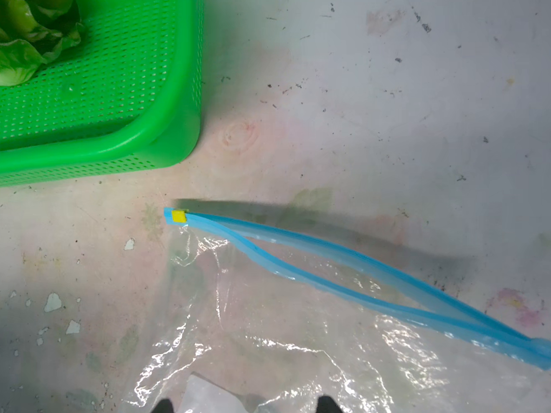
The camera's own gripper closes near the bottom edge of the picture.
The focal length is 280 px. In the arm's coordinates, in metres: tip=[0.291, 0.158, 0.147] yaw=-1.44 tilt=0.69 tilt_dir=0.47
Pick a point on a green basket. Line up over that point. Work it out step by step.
Green basket: pixel (105, 112)
Spot straight below the gripper: (285, 350)
Error right in the picture ~ -0.181 m
Error up in the picture ~ 0.217 m
Picture right, in the arm's axes = (cos(yaw), sin(yaw)) = (cos(-1.44), sin(-1.44)) = (0.130, -0.991)
Picture up, in the arm's axes = (-sin(yaw), cos(yaw)) = (0.991, 0.130)
Move = error right * picture right + error up * picture up = -0.181 * (0.130, -0.991) + 0.217 * (0.991, 0.130) = (0.192, 0.208) m
Target = tip + move = (0.291, 0.158) + (0.192, 0.208) = (0.483, 0.366) m
Distance to move = sqrt(0.192**2 + 0.208**2) = 0.283 m
Lined up to begin with (within 0.02 m)? 0.283 >= 0.02, so no
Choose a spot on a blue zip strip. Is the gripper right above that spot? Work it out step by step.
Blue zip strip: pixel (461, 321)
Spot straight below the gripper: (285, 350)
Error right in the picture ~ 0.122 m
Error up in the picture ~ 0.022 m
Picture right, in the arm's axes = (cos(yaw), sin(yaw)) = (cos(-1.44), sin(-1.44)) = (0.130, -0.991)
Picture up, in the arm's axes = (-sin(yaw), cos(yaw)) = (0.991, 0.130)
Move = error right * picture right + error up * picture up = 0.122 * (0.130, -0.991) + 0.022 * (0.991, 0.130) = (0.038, -0.118) m
Target = tip + move = (0.291, 0.158) + (0.038, -0.118) = (0.329, 0.040) m
Distance to move = sqrt(0.038**2 + (-0.118)**2) = 0.124 m
Lined up (within 0.02 m)? 0.124 >= 0.02, so no
